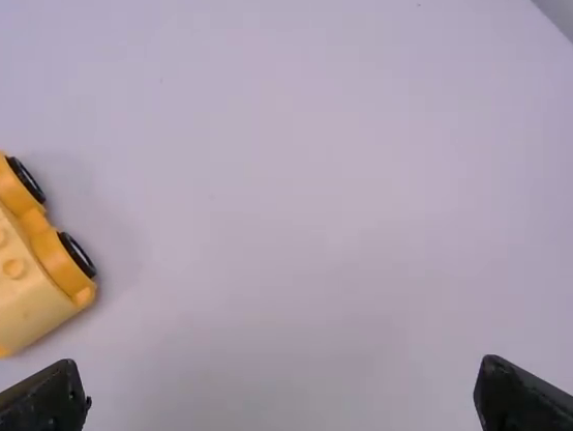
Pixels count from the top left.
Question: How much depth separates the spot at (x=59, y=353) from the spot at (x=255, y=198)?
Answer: about 45 millimeters

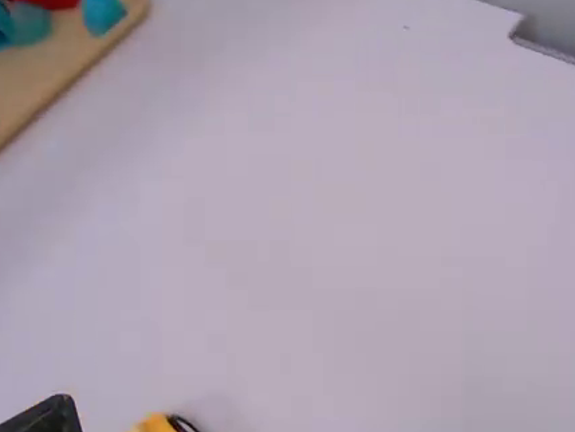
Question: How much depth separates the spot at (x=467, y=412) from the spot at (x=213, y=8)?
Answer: about 239 millimeters

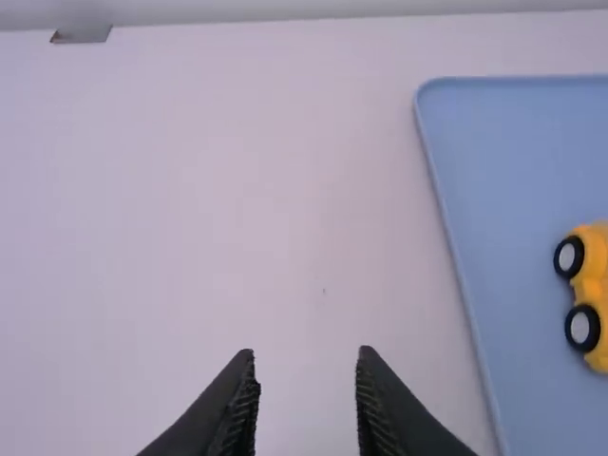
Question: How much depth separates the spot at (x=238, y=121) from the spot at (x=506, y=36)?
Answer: about 68 millimeters

